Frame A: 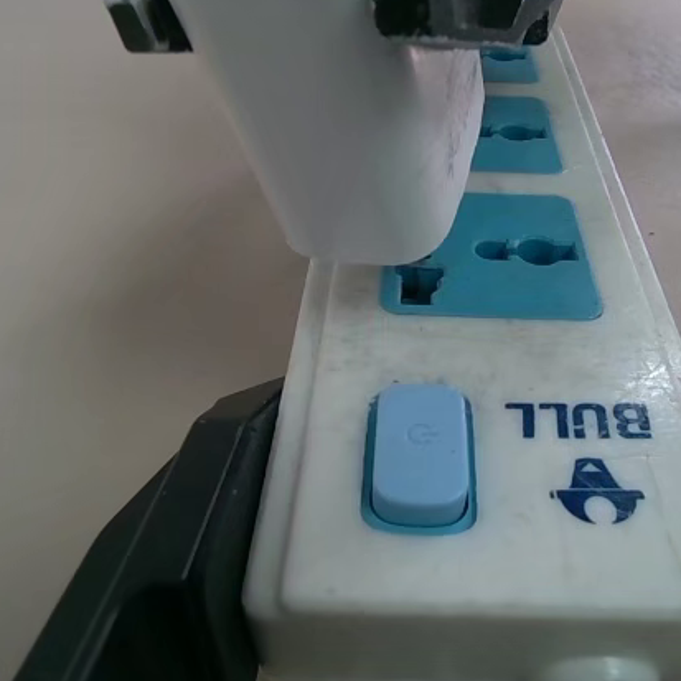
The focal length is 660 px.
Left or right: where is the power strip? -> right
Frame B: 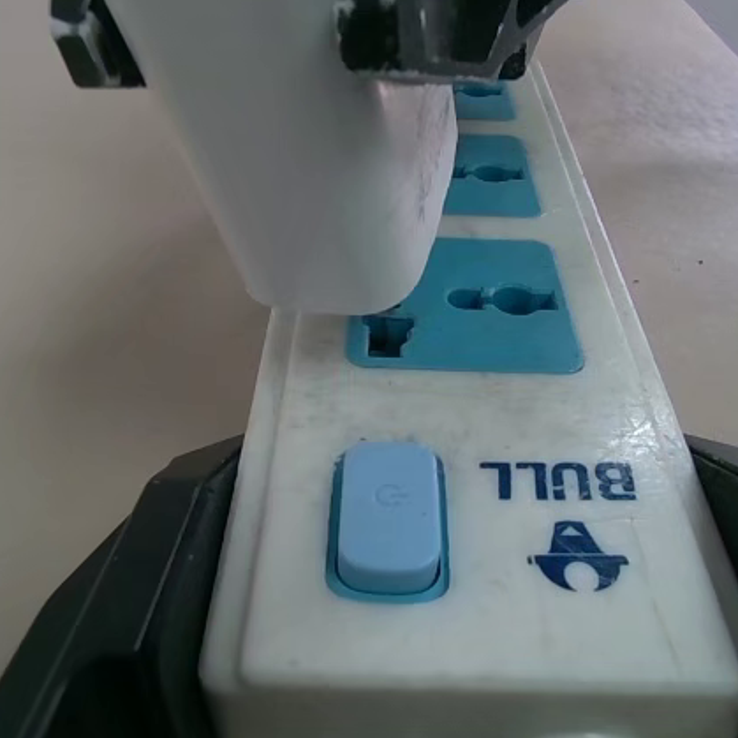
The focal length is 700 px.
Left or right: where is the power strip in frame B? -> right
